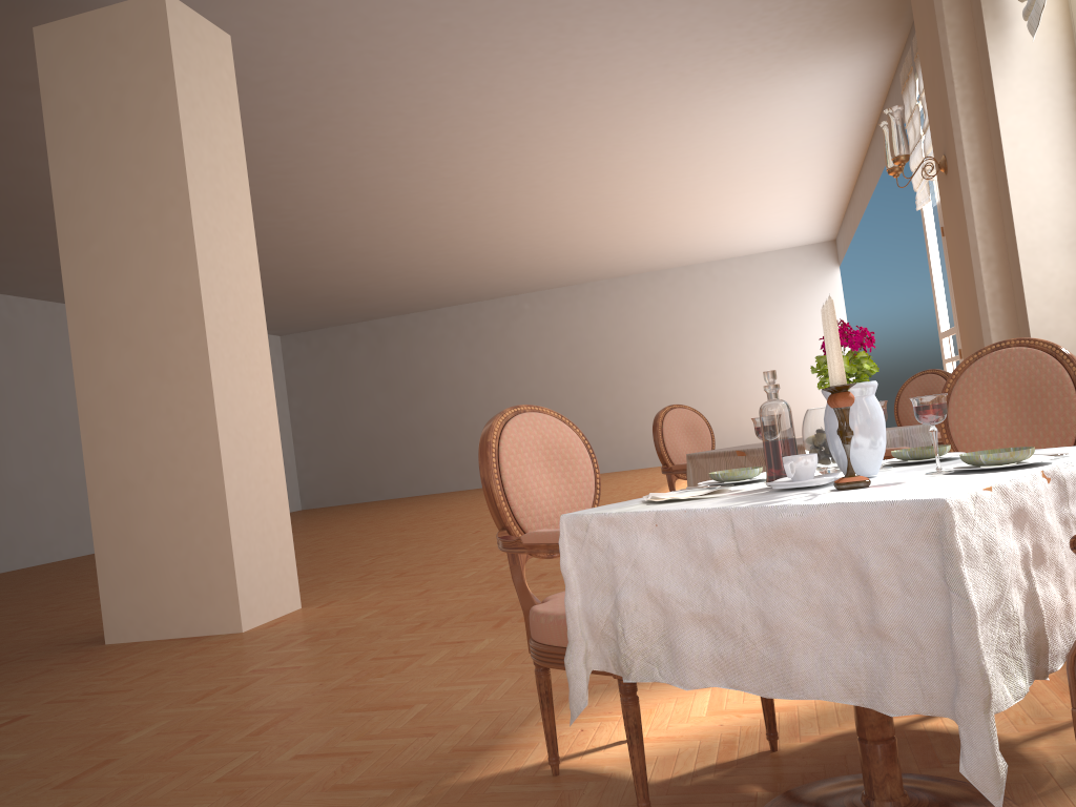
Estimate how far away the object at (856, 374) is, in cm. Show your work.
Edge pixels: (845, 321), (843, 471)
True span ≈ 28.4 cm
Span in the image = √((845 - 843)² + (471 - 321)²) = 150 px
Focal length ≈ 930 px
Distance from the camera = focal length · true span / span in the image = 930 · 28.4 / 150 = 176.1 cm
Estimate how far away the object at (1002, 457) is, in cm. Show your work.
Edge pixels: (961, 460), (1033, 453)
True span ≈ 12.4 cm
Span in the image = √((1033 - 961)² + (460 - 453)²) = 72 px
Distance from the camera = focal length · true span / span in the image = 930 · 12.4 / 72 = 160.2 cm
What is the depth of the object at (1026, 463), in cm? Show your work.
Edge pixels: (943, 469), (1057, 458)
True span ≈ 19.6 cm
Span in the image = √((1057 - 943)² + (469 - 458)²) = 115 px
Distance from the camera = focal length · true span / span in the image = 930 · 19.6 / 115 = 158.5 cm
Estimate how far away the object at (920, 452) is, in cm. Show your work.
Edge pixels: (892, 455), (950, 450)
True span ≈ 12.2 cm
Span in the image = √((950 - 892)² + (455 - 450)²) = 58 px
Distance from the camera = focal length · true span / span in the image = 930 · 12.2 / 58 = 195.6 cm
